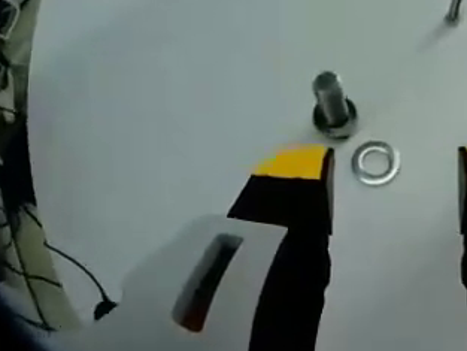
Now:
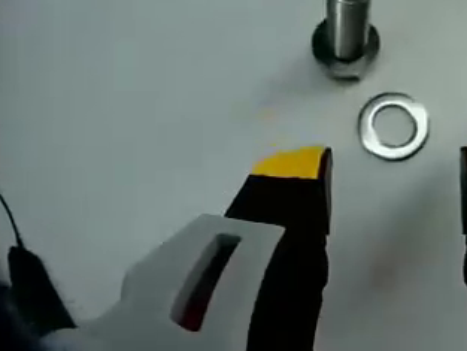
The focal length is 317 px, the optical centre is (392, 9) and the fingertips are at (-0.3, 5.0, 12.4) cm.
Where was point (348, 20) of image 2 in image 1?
[332, 103]
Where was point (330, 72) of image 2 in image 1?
[328, 134]
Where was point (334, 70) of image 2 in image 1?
[330, 133]
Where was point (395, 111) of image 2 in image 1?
[376, 153]
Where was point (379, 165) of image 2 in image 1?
[369, 190]
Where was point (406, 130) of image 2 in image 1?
[385, 165]
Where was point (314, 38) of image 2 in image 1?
[312, 115]
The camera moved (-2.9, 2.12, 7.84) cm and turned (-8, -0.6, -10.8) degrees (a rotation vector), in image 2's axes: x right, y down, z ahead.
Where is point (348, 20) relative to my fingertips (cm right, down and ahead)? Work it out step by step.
In image 1: (332, 103)
Lens distortion: too large to triangulate
Depth ≈ 13.1 cm
Right of the camera = (x − centre x) × depth / focal length = (348 − 392) × 13.1 / 317 = -1.8 cm
Down from the camera = (y − centre y) × depth / focal length = (20 − 9) × 13.1 / 317 = 0.5 cm
From the fingertips = (right, down, depth) − fingertips = (-1.8, 0.5, 13.1) − (-0.3, 5.0, 12.4) = (-1.5, -4.5, 0.7) cm
Between the fingers? no
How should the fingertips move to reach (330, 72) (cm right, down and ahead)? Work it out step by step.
In image 1: (328, 134)
Lens distortion: too large to triangulate
Depth ≈ 15.1 cm
Right of the camera = (x − centre x) × depth / focal length = (330 − 392) × 15.1 / 317 = -3.0 cm
Down from the camera = (y − centre y) × depth / focal length = (72 − 9) × 15.1 / 317 = 3.0 cm
From the fingertips = (right, down, depth) − fingertips = (-3.0, 3.0, 15.1) − (-0.3, 5.0, 12.4) = (-2.7, -2.0, 2.7) cm
Between the fingers? no
